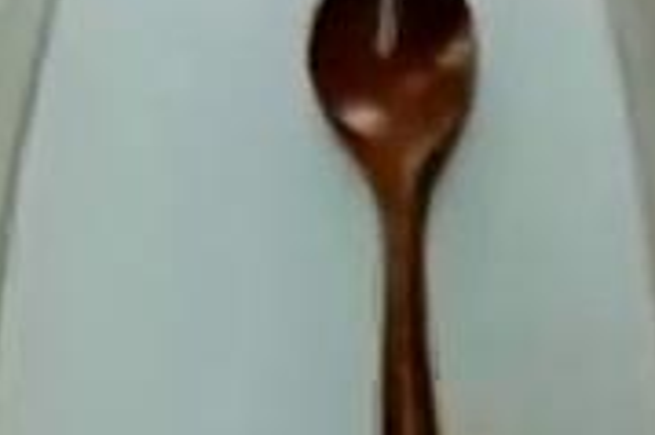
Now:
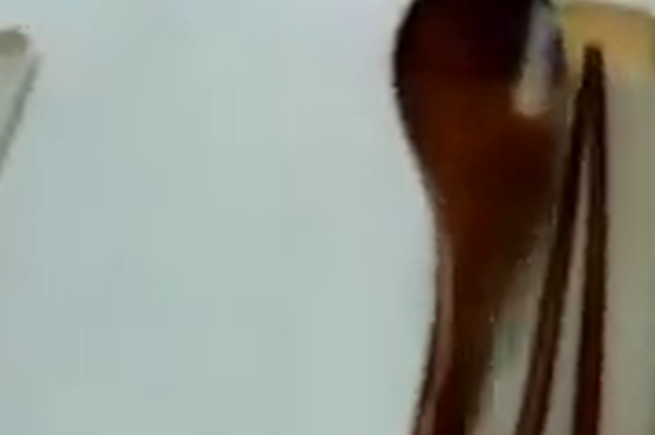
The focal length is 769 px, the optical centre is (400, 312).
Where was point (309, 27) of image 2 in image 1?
out of view
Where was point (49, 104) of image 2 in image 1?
[82, 21]
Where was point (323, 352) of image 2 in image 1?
[492, 196]
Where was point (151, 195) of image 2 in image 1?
[234, 79]
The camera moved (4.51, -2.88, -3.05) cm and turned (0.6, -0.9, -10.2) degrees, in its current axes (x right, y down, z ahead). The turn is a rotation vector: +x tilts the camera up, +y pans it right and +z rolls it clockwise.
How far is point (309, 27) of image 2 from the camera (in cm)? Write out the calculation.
In image 1: out of view, so can't triangulate
Estimated depth ~ 24.4 cm
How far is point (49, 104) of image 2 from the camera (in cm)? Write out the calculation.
In image 1: (82, 21)
Lens distortion: too large to triangulate
Estimated depth ~ 23.9 cm
